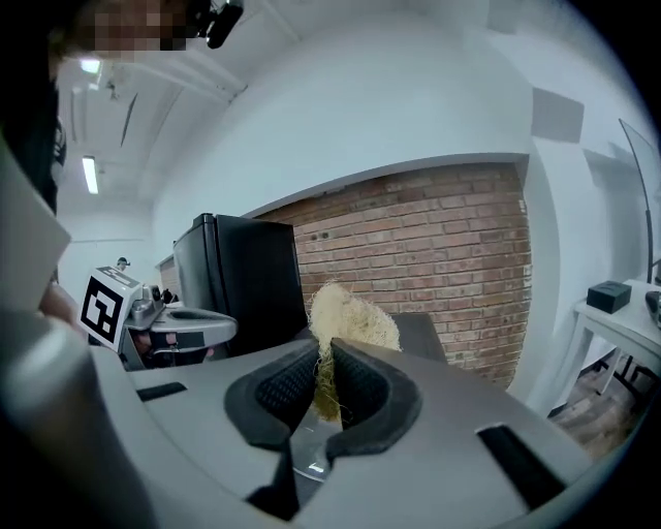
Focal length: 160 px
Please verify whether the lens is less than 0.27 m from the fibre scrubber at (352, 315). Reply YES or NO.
YES
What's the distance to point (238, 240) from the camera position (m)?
0.422 m
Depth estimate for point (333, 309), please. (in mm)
117 mm
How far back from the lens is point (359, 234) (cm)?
77.0 cm
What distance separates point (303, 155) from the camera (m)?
0.713 m
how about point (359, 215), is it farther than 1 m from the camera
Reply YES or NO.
NO
